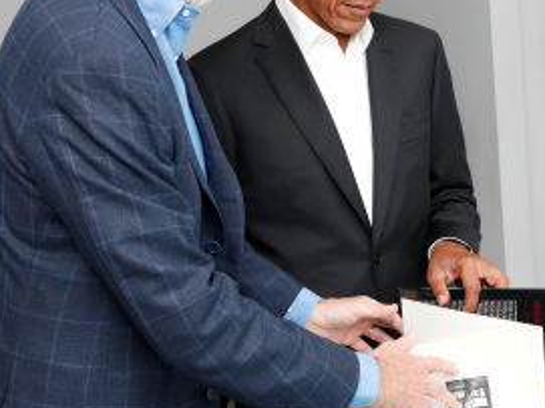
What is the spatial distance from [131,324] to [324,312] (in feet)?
1.51

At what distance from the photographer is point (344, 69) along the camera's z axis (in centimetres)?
243

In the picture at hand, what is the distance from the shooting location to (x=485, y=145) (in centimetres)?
437

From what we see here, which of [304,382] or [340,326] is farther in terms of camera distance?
[340,326]

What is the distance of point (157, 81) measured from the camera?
1.56 m

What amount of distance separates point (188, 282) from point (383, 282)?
833 millimetres

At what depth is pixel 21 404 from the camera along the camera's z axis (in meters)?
1.65

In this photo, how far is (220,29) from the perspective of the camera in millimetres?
6617

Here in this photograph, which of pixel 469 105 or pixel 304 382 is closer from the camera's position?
pixel 304 382

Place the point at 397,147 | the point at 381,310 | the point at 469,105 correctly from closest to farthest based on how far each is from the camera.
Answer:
the point at 381,310 < the point at 397,147 < the point at 469,105

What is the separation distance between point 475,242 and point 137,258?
100 centimetres

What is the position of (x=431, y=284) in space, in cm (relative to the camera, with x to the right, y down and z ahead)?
(28, 14, 218)

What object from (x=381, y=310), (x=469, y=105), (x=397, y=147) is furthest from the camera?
(x=469, y=105)

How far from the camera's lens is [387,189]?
7.65 ft

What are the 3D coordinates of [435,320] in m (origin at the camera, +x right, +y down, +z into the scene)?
(0.24, 0.17, 1.82)

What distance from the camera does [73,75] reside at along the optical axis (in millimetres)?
1521

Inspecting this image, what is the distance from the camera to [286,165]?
7.54 ft

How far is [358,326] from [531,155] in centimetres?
239

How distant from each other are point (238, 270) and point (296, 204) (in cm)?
43

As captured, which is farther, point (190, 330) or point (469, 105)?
point (469, 105)

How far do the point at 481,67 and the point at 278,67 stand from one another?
2.10m

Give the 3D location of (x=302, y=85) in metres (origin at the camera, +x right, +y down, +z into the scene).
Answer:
(0.06, -0.22, 2.33)

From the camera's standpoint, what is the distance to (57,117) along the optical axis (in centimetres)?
153
